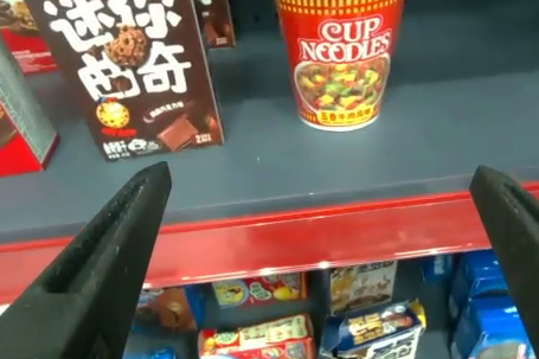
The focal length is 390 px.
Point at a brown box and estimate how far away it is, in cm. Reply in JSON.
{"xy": [132, 70], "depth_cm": 21.3}
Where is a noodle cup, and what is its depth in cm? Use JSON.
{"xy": [340, 52], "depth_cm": 21.5}
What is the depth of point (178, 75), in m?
0.22
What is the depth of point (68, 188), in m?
0.23
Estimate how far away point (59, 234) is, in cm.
21.3
